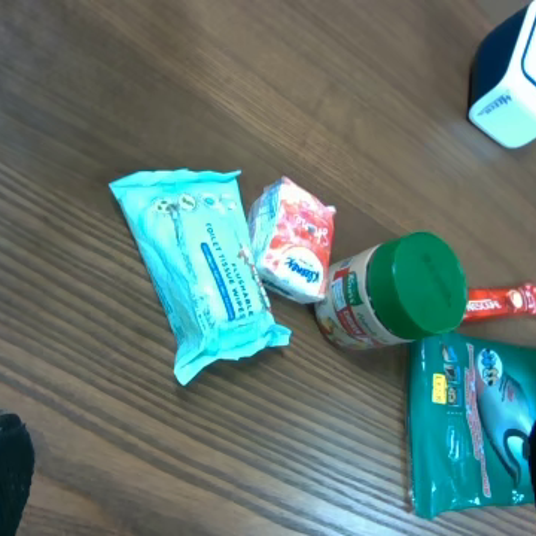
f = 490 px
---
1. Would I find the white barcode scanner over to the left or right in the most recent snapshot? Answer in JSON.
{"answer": "right"}
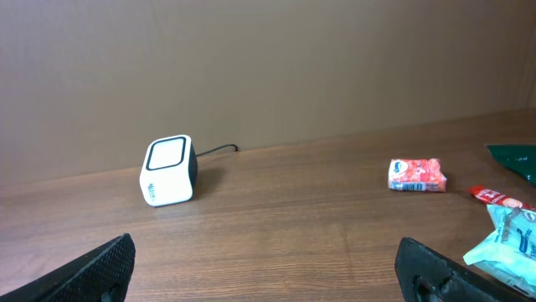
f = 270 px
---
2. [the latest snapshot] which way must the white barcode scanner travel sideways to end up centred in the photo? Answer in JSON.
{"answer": "right"}
